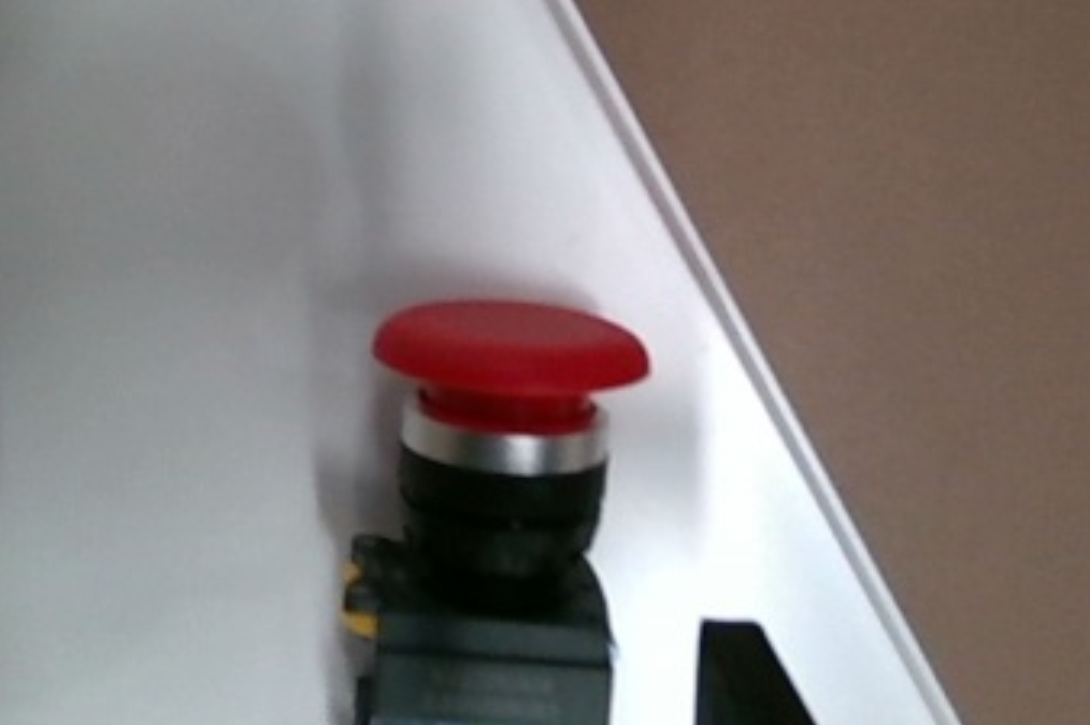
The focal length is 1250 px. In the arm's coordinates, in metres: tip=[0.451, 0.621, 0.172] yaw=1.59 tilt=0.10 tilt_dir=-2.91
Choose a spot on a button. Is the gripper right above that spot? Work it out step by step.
Button: at (495, 613)
Going straight down, the gripper lands at: (345, 631)
Gap right in the picture ≈ 0.020 m
Gap up in the picture ≈ 0.003 m
Picture right, in the arm's axes = (cos(yaw), sin(yaw)) = (cos(1.59), sin(1.59)) = (-0.019, 1.000)
Picture up, in the arm's axes = (-sin(yaw), cos(yaw)) = (-1.000, -0.019)
Move = gap right × picture right + gap up × picture up = 0.020 × (-0.019, 1.000) + 0.003 × (-1.000, -0.019) = (-0.003, 0.020) m
New position = tip + move = (0.451, 0.621) + (-0.003, 0.020) = (0.448, 0.641) m
Length of the move = √((-0.003)² + 0.020²) = 0.02022 m
Lined up (within 0.02 m)? 0.02022 ≥ 0.02, so no
